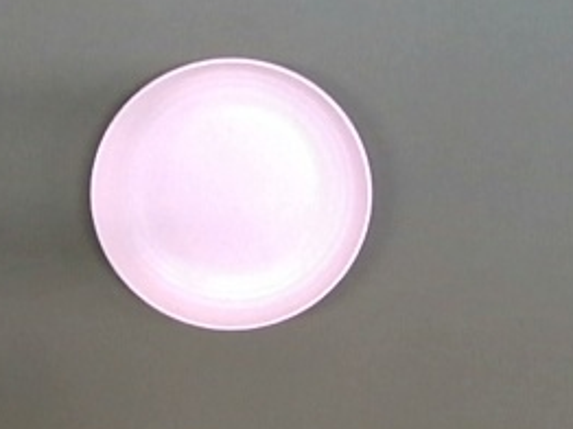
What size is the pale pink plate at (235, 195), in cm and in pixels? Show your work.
True size ≈ 19.9 cm
Edges: (90, 193), (372, 193)
Size in pixels = 372 − 90 = 282 px
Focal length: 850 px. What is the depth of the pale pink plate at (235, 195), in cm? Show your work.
Depth = focal length × true size / size in pixels = 850 × 19.9 / 282 = 60.0 cm
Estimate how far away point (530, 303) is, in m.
0.65
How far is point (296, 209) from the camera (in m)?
0.62
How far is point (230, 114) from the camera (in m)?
0.60
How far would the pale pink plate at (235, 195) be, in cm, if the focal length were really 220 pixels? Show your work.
Depth = focal length × true size / size in pixels = 220 × 19.9 / 282 = 15.5 cm
